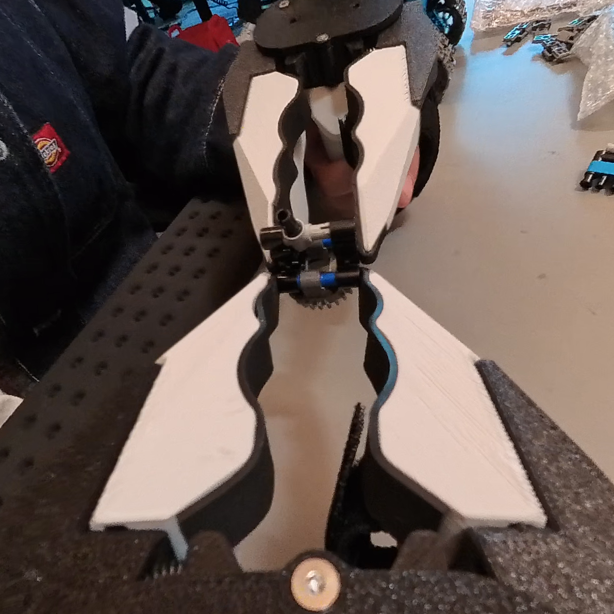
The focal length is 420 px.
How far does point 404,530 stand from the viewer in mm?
70

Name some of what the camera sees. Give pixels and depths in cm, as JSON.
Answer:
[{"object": "assembly", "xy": [310, 261], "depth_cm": 14.6}]

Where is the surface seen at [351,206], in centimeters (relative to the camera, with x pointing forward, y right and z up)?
(24.6, 2.7, 5.8)

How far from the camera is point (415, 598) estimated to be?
0.159 feet

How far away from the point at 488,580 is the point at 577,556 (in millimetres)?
16

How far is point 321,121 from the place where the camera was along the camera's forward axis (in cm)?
20.9

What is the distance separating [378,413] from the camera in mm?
79

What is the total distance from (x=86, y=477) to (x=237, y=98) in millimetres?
171

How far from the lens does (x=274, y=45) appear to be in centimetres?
19.6

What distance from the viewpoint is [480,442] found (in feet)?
0.24

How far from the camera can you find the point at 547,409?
7.20 inches

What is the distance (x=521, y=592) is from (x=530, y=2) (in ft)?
1.88

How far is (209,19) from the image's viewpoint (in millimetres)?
3099

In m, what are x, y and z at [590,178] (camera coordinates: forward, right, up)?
(0.262, 0.182, 0.081)
